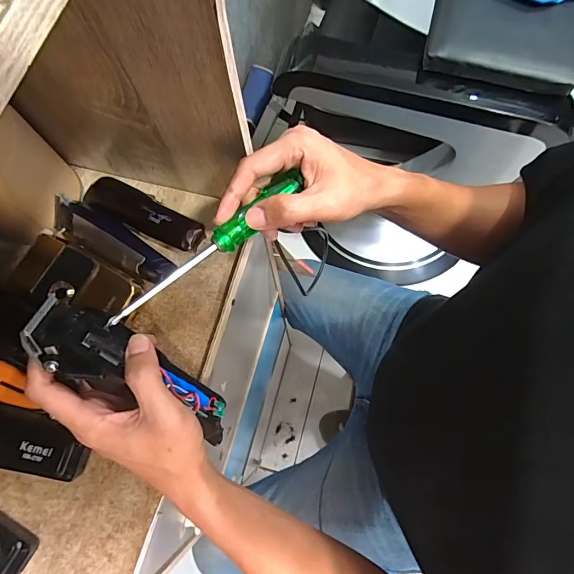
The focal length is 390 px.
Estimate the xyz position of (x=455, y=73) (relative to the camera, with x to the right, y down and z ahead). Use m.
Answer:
(0.248, -0.314, 0.573)

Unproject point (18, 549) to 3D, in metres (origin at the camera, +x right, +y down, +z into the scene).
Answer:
(-0.208, 0.204, 0.302)

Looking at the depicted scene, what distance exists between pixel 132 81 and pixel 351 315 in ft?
1.715

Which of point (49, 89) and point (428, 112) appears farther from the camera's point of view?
point (428, 112)

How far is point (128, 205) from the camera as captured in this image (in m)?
0.407

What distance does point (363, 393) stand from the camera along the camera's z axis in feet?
2.070

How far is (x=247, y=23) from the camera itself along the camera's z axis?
3.424ft

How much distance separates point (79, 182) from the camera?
1.409 feet

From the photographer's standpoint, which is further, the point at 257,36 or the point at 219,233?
the point at 257,36

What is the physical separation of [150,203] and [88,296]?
117mm

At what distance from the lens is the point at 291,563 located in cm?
31.4

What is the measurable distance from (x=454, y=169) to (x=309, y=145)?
0.521 m

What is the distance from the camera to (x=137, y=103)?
0.309m

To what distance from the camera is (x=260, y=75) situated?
112.8 cm

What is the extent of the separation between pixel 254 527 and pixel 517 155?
65.7 centimetres

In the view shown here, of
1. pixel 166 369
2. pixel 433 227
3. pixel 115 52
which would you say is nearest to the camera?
pixel 115 52

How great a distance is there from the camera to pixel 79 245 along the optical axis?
38.3 cm

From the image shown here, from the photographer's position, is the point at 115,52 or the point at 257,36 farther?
the point at 257,36

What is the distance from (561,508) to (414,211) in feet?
0.835

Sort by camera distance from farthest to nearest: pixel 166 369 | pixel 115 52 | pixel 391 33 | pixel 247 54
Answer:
pixel 247 54 → pixel 391 33 → pixel 166 369 → pixel 115 52

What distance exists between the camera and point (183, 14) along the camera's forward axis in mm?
221

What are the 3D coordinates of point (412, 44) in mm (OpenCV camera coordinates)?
(285, -550, 883)

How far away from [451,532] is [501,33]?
25.86 inches
